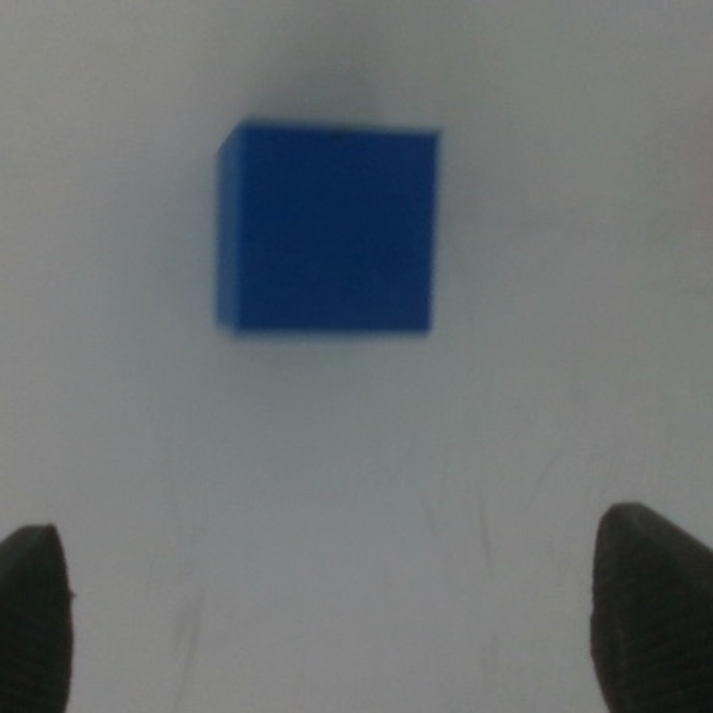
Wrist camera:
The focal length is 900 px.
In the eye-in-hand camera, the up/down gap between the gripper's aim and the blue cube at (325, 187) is three centimetres up.
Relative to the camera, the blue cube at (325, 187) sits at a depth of twenty-three centimetres.
